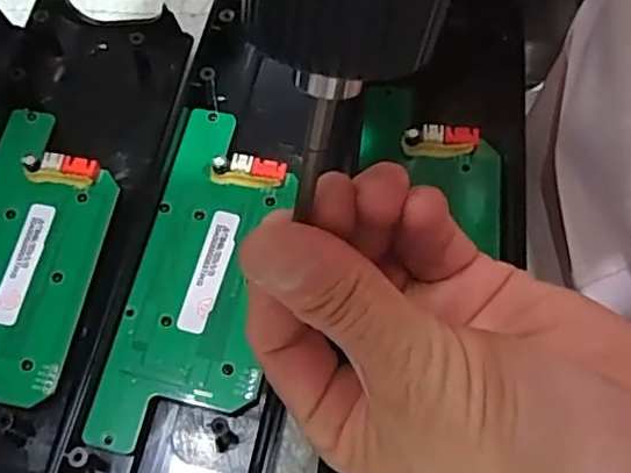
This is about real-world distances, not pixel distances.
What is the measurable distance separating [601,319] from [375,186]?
0.226ft

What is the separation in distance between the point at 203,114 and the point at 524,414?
18.2 centimetres

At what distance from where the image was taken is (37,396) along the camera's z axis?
21.4 centimetres

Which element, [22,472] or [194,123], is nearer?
[22,472]

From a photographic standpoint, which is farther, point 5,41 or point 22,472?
point 5,41

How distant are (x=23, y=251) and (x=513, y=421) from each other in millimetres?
185

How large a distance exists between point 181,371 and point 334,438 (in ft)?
0.247

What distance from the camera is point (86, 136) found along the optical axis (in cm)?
26.5

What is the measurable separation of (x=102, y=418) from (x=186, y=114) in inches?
4.97

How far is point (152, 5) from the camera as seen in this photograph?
305 mm

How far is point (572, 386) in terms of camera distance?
0.143m

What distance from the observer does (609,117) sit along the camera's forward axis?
20.0cm

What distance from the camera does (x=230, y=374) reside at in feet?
0.730

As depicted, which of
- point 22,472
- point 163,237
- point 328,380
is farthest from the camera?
point 163,237

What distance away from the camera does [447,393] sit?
0.136 m

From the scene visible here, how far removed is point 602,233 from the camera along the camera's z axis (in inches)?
9.63

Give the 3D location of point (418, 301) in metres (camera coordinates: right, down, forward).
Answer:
(0.027, 0.018, 0.174)

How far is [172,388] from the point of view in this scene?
0.718 feet

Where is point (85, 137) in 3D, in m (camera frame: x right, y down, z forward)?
(-0.097, -0.041, 0.265)

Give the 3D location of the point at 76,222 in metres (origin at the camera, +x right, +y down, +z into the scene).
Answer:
(-0.093, -0.005, 0.243)

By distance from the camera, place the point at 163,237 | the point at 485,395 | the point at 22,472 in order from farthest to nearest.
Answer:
the point at 163,237 > the point at 22,472 > the point at 485,395

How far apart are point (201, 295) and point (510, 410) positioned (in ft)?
0.424

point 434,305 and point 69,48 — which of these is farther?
point 69,48
